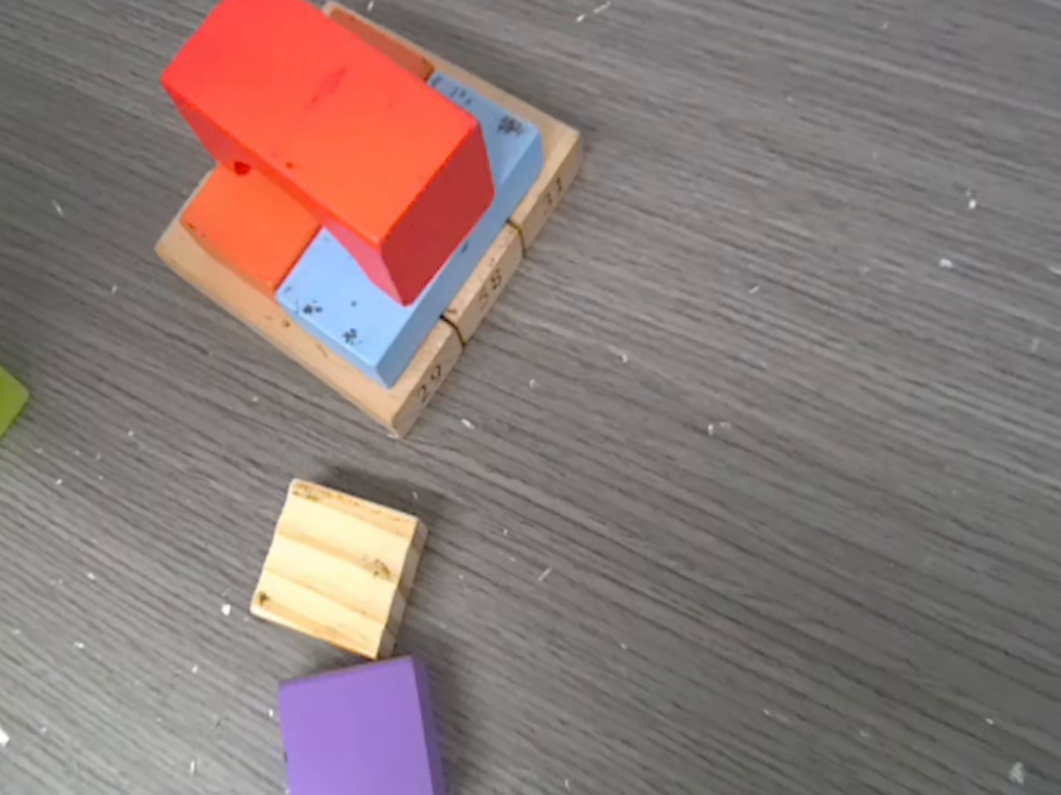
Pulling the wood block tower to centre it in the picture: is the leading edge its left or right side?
Right

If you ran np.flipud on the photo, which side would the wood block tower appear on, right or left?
Left

